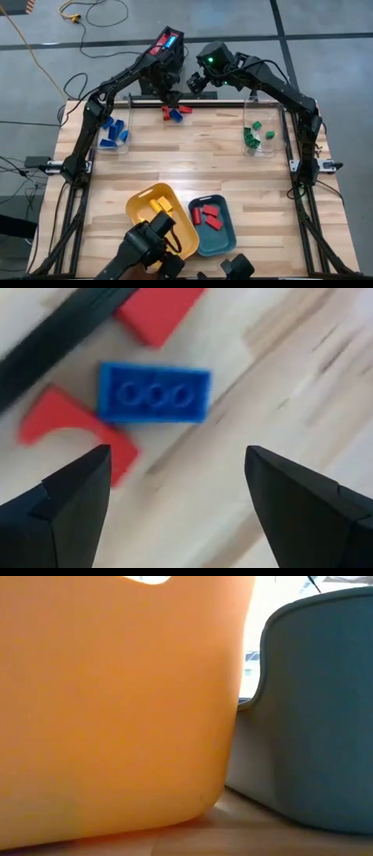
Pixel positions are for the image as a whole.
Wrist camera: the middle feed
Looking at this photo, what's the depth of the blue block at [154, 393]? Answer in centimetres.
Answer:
From the lens, the blue block at [154, 393] is about 17.6 centimetres away.
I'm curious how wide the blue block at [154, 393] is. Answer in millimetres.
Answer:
The width across the blue block at [154, 393] works out to 32 millimetres.
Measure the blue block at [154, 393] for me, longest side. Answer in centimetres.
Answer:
In the real world, the longest dimension of the blue block at [154, 393] is about 6.8 centimetres.
